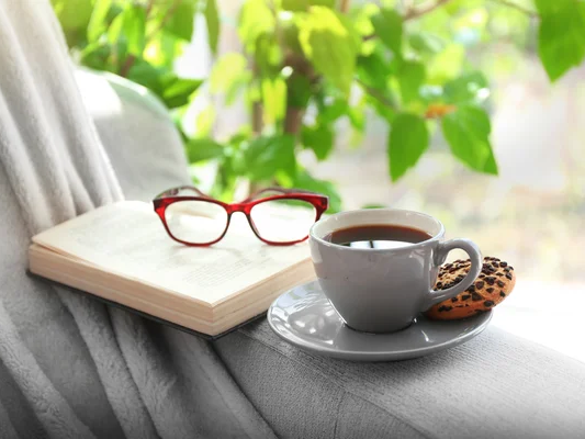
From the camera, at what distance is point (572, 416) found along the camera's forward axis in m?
0.49

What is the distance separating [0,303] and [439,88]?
2.65 feet

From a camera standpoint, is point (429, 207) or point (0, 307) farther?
point (429, 207)

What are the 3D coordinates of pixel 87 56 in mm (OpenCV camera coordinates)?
(-357, -284, 1219)

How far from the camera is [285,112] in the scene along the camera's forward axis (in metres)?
1.29

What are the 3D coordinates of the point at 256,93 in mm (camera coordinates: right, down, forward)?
(-72, -252, 1397)

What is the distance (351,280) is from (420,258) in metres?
0.06

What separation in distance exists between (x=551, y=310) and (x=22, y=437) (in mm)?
1052

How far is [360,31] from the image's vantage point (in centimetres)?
124

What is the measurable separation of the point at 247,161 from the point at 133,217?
415 millimetres

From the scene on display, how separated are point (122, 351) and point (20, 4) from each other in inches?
16.3

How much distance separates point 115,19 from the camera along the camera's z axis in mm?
1140

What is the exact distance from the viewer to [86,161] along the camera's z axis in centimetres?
82

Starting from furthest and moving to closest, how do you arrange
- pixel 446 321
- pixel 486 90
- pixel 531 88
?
pixel 531 88, pixel 486 90, pixel 446 321

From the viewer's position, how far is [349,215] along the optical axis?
624 millimetres

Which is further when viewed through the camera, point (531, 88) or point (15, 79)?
point (531, 88)

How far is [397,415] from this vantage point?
501 mm

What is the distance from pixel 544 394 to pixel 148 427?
38cm

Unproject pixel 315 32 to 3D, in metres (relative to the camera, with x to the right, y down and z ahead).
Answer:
(0.03, -0.26, 0.95)

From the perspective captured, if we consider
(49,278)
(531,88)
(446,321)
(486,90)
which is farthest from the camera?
(531,88)

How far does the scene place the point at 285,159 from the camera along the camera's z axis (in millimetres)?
1162

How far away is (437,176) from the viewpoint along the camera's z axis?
204 centimetres

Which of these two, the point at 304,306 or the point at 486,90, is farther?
the point at 486,90
